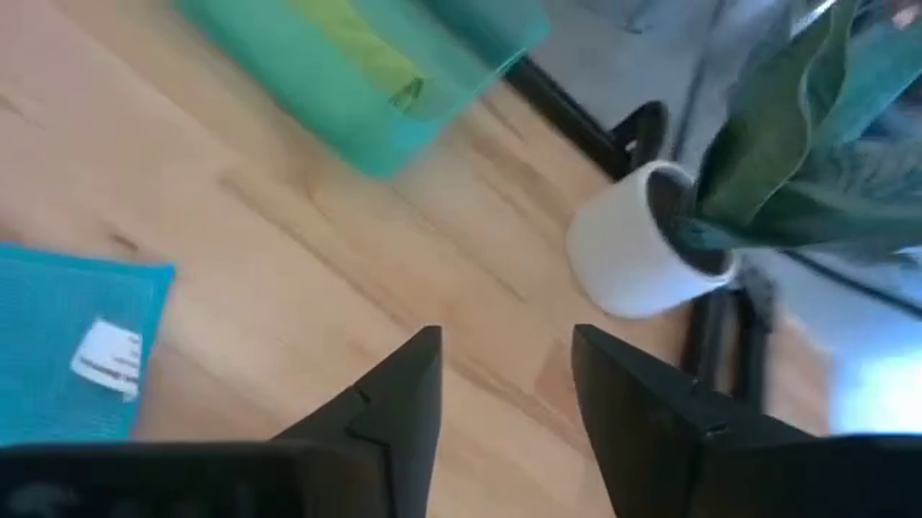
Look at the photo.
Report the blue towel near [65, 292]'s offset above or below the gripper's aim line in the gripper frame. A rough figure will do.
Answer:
24 millimeters down
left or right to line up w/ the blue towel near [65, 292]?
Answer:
Left
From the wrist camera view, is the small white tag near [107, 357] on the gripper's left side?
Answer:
Yes
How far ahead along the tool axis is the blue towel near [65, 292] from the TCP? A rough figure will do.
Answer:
79 millimeters
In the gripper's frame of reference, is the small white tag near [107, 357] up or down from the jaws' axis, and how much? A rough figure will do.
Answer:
48 millimeters down
